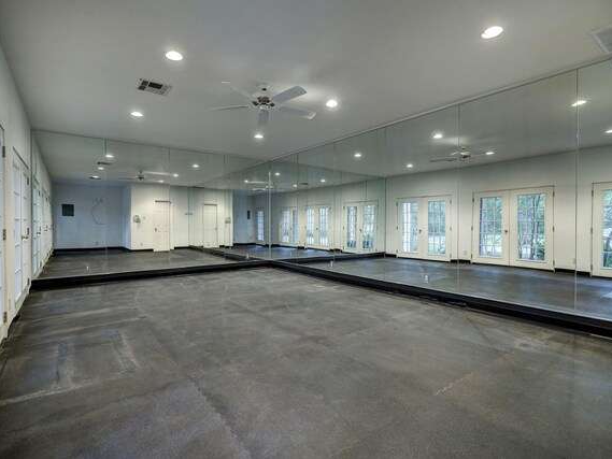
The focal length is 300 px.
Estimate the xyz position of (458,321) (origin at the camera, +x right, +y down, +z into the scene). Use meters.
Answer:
(2.03, 1.24, 4.18)

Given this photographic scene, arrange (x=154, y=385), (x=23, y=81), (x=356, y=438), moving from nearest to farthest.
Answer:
1. (x=356, y=438)
2. (x=154, y=385)
3. (x=23, y=81)

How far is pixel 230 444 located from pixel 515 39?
442 centimetres

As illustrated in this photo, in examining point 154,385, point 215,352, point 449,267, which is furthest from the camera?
point 449,267

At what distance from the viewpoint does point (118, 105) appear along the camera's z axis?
15.7ft

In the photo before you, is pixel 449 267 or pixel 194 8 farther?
pixel 449 267

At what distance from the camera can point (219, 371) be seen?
263cm

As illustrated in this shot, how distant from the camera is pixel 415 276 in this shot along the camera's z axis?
6618 mm

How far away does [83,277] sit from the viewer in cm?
605

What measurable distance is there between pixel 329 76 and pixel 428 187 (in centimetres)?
551

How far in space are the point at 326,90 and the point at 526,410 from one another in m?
4.15

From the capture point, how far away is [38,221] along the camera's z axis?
21.5ft

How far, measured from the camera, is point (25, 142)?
499cm

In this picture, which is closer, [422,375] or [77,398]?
[77,398]

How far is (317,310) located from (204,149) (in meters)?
5.36

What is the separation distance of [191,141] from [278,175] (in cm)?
317

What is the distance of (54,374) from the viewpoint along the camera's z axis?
2.49m

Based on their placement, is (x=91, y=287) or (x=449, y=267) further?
(x=449, y=267)

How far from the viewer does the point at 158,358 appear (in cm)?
284

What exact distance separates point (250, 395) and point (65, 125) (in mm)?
6353

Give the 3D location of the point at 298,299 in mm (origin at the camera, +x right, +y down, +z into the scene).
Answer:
(-141, 1202, 5234)

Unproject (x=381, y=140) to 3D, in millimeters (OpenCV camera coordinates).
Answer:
(1599, -1916, 6630)

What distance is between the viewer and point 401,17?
2.90 m
